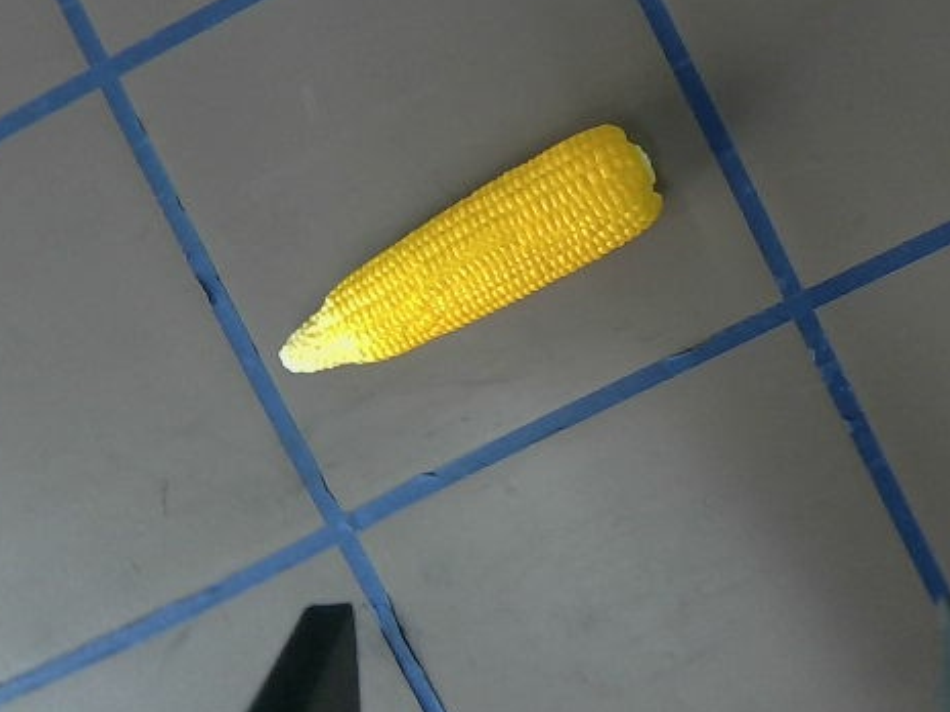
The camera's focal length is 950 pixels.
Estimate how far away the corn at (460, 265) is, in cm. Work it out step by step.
Physical span ≈ 18.7 cm
Endpoints: (283, 364), (648, 162)
Apparent span = √((648 − 283)² + (364 − 162)²) = 417 px
Distance = focal length × physical span ÷ apparent span = 950 × 18.7 ÷ 417 = 42.6 cm
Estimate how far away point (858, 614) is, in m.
0.442
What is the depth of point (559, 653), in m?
0.451
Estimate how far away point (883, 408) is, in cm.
43.5
